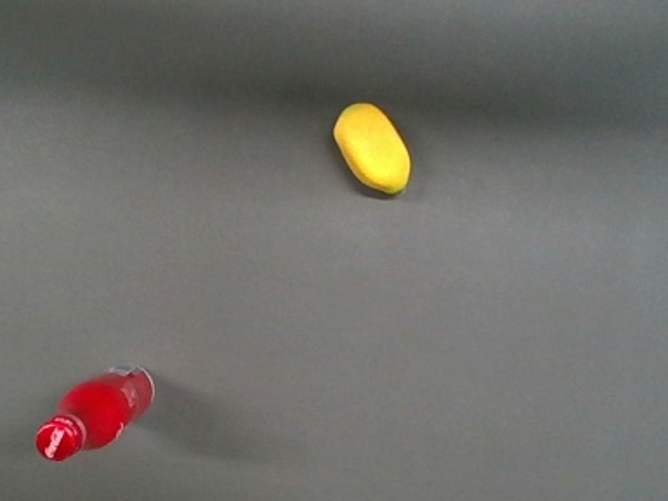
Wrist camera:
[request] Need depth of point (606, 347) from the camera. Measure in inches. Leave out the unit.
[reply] 25.5
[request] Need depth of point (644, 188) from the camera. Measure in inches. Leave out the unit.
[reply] 25.5
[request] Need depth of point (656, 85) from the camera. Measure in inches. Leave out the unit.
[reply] 25.5
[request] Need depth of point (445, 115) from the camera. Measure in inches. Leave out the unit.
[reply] 25.1
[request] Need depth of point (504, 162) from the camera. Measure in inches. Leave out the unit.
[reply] 25.2
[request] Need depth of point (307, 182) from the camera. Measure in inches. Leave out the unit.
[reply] 24.7
